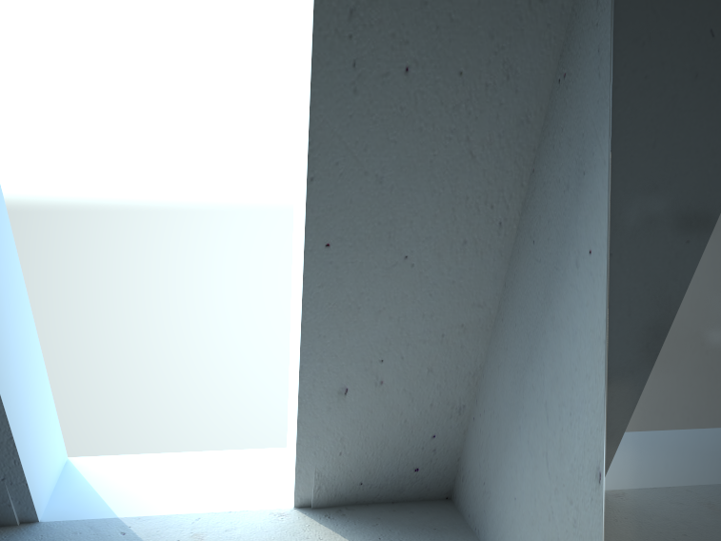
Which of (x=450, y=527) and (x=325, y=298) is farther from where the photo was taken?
(x=450, y=527)

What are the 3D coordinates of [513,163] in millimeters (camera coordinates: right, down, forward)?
(297, -208, 1634)

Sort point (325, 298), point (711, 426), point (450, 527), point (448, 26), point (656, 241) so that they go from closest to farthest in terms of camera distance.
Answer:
1. point (711, 426)
2. point (656, 241)
3. point (448, 26)
4. point (325, 298)
5. point (450, 527)

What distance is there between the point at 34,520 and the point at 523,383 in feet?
4.42

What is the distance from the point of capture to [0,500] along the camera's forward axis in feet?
7.00

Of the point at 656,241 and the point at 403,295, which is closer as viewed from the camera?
the point at 656,241

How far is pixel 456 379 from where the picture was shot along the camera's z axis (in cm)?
203

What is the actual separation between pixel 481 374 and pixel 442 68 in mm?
828

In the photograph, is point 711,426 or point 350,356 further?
point 350,356

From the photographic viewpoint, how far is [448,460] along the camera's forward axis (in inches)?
88.3

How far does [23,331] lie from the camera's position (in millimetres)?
2096

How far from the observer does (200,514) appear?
2.26 m

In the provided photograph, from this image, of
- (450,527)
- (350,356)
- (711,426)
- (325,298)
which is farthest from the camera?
(450,527)

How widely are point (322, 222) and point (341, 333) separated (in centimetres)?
32

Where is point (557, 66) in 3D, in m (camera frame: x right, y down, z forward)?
(0.35, -0.36, 1.50)

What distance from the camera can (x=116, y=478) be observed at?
245cm

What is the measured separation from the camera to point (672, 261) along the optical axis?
1.10m

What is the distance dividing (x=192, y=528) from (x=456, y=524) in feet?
2.22

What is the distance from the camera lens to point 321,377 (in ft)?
6.47

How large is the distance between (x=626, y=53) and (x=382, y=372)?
1.00 meters

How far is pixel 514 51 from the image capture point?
1479 millimetres

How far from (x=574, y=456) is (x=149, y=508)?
1.31m

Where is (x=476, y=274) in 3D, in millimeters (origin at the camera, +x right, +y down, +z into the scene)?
(250, 9, 1815)
